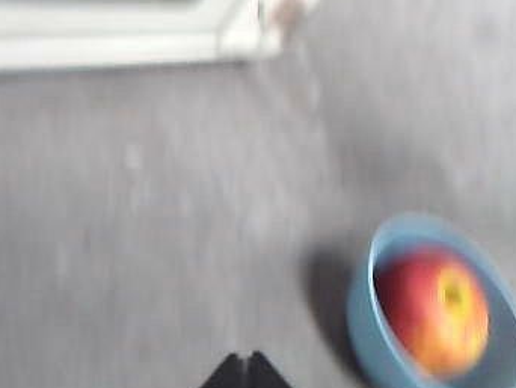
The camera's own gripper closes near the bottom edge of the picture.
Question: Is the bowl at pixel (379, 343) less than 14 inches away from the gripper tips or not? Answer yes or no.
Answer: yes

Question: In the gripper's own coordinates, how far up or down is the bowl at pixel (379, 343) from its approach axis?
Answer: down: 5.5 inches

